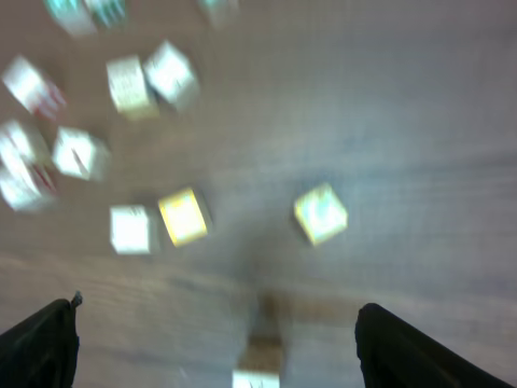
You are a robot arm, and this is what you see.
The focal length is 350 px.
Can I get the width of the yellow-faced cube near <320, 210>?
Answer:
Probably around 0.033 meters.
